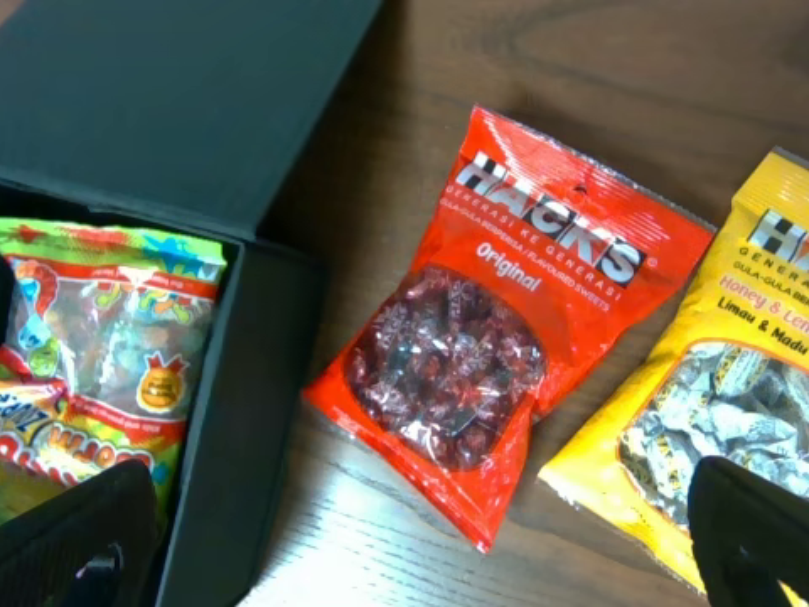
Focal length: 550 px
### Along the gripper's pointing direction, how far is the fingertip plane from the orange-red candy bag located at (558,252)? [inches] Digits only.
5.8

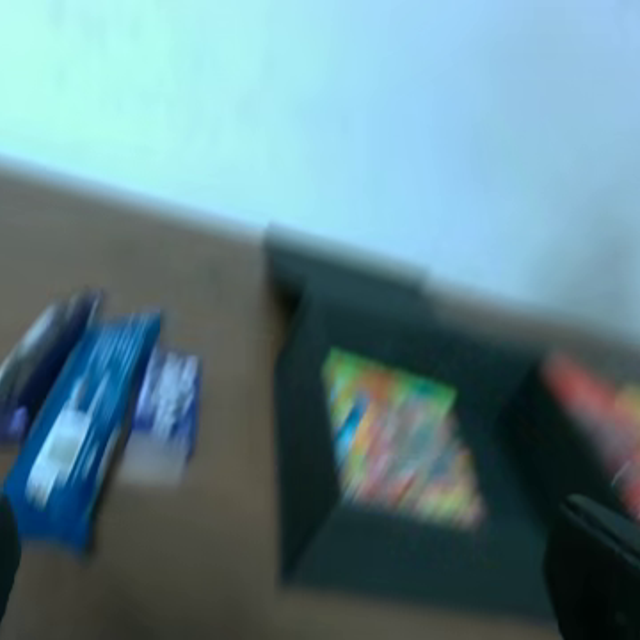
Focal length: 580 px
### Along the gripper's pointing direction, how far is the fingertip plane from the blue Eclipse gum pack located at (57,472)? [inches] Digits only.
6.0

